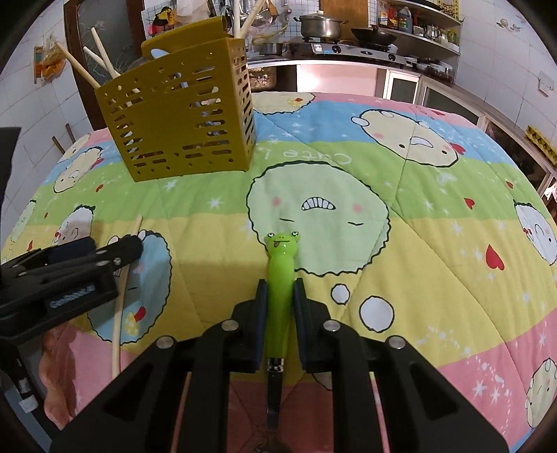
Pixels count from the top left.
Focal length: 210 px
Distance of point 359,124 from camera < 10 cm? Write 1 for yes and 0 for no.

0

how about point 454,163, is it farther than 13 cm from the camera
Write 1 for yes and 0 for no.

1

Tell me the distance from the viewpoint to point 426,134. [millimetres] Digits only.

230

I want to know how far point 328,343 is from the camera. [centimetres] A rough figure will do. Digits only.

7

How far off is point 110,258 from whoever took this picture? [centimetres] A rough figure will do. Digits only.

11

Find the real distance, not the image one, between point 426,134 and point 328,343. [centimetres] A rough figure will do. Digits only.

30

